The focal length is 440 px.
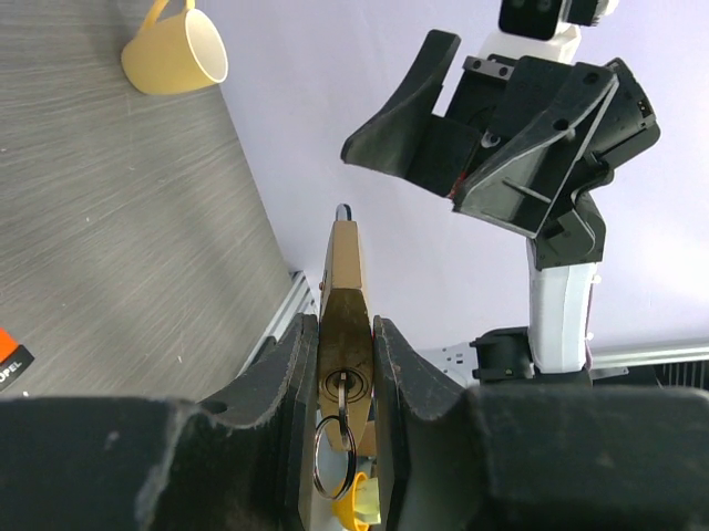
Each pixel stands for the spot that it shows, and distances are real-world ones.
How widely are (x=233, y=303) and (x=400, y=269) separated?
35.7 cm

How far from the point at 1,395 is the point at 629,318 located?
954 millimetres

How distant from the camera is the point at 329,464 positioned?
857 millimetres

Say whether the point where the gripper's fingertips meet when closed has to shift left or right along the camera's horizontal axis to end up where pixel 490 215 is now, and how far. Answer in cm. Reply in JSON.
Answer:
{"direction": "right", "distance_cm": 7.8}

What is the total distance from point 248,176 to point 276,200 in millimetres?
94

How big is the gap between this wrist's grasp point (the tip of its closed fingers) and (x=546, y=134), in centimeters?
15.4

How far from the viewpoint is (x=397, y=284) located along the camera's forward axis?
899 mm

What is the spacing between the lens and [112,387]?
43.1 cm

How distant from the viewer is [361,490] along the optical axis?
0.850 m

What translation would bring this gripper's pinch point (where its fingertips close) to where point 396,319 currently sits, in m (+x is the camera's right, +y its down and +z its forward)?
(0.090, 0.092, 0.790)

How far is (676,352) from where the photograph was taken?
2.757ft

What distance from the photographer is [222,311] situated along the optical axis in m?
0.630

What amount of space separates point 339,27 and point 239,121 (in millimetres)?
241

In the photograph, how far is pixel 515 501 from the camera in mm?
30

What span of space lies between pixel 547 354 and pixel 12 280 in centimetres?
52.2

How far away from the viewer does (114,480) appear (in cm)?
3.0

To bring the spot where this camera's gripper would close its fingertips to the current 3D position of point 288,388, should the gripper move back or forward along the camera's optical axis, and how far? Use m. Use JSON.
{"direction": "back", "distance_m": 0.066}

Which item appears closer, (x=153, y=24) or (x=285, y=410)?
(x=285, y=410)

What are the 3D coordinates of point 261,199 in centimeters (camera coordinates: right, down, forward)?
(-18.4, -13.4, 85.6)

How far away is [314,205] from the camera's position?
848 mm

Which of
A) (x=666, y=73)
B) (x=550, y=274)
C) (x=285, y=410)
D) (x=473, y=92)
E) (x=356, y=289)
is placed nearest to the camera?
(x=285, y=410)

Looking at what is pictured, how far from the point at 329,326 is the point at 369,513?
0.827 metres

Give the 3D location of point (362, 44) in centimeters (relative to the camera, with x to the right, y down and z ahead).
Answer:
(1.2, -36.3, 70.2)

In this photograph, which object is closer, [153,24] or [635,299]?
[153,24]

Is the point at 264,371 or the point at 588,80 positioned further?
the point at 588,80

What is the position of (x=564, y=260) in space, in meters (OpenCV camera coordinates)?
(0.196, -0.007, 0.406)

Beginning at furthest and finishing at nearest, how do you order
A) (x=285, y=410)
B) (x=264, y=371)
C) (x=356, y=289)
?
(x=356, y=289), (x=264, y=371), (x=285, y=410)
